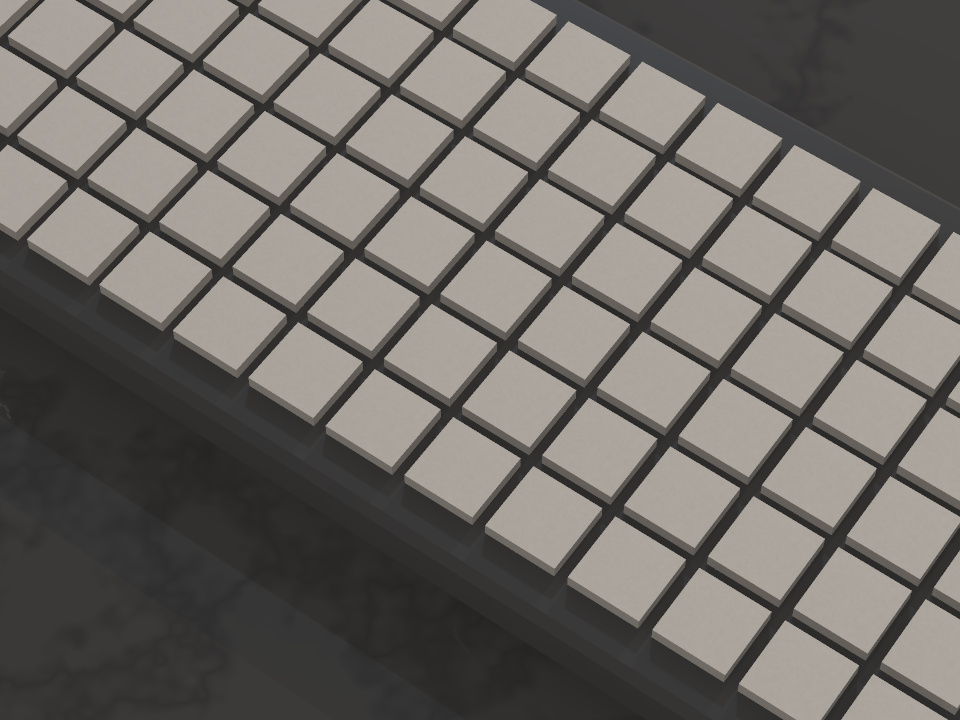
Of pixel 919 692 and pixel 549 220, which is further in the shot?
pixel 549 220

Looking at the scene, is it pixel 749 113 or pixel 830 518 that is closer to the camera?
pixel 830 518

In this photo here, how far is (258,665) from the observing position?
515 millimetres

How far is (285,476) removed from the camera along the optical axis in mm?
528

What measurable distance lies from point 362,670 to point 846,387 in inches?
4.31

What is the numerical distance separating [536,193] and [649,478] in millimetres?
71

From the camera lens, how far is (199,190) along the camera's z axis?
554mm

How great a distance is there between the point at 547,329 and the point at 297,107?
0.076 meters

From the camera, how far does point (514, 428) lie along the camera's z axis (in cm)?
52.3

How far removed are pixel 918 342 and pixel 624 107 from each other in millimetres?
81

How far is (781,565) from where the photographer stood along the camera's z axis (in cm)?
50.7

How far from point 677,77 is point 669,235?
0.043 meters

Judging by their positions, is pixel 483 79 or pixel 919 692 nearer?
pixel 919 692

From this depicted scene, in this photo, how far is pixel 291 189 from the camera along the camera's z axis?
0.557 metres

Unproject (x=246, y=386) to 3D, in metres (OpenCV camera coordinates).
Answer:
(-0.046, 0.005, 0.532)

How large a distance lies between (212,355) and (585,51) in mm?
108

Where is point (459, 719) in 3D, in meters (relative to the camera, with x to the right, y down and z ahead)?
(-0.004, 0.068, 0.509)

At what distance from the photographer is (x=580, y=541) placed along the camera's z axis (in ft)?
1.682

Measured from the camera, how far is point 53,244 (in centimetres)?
54.6

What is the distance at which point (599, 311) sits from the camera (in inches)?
21.18

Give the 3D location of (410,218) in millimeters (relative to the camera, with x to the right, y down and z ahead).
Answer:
(-14, -29, 550)
